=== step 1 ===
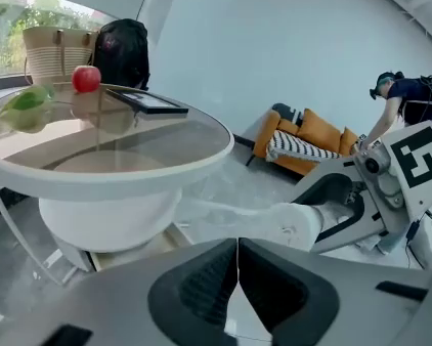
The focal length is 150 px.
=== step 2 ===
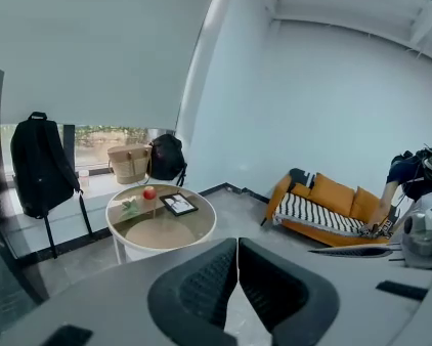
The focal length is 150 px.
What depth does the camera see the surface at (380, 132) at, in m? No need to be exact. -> about 1.3 m
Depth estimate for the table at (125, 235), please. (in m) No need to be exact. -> about 0.6 m
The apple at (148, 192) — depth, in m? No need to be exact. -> about 0.9 m
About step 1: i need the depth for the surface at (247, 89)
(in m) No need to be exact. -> about 1.7 m
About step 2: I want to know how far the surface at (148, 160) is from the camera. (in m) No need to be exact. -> about 1.3 m
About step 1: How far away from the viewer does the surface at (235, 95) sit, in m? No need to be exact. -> about 1.8 m
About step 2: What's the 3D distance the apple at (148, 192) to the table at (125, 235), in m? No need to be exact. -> about 0.3 m
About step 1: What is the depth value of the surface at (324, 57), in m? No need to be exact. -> about 1.3 m
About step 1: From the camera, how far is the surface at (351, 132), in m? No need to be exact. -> about 1.4 m
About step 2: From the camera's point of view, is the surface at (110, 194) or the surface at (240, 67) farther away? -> the surface at (240, 67)
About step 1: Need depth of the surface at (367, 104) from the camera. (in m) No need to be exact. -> about 1.3 m
